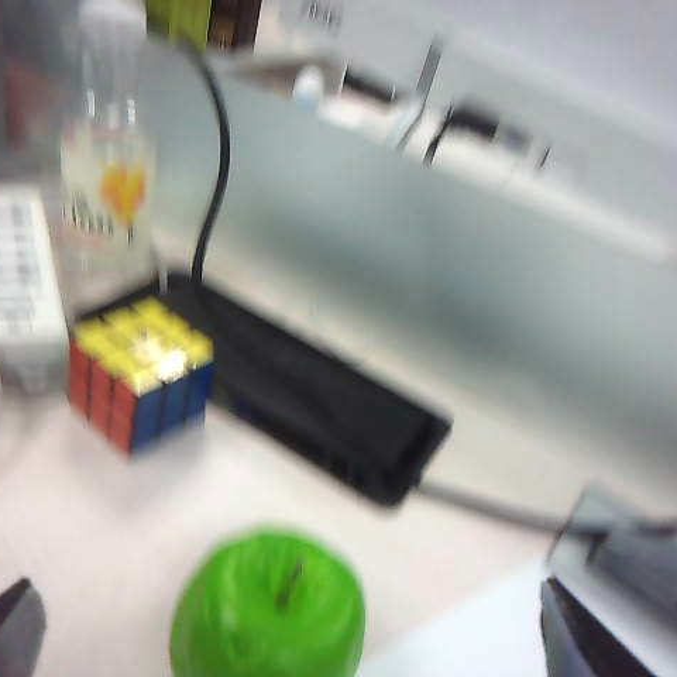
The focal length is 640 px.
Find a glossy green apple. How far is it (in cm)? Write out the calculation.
Position in the image: (270, 604)
Edge pixels: (178, 601), (364, 601)
Apparent size = 364 - 178 = 186 px
Real size ≈ 7.5 cm
Distance = focal length × real size / apparent size = 640 × 7.5 / 186 = 25.8 cm
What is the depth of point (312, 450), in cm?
40.6
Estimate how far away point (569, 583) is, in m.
0.38
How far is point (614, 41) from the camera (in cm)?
48.2
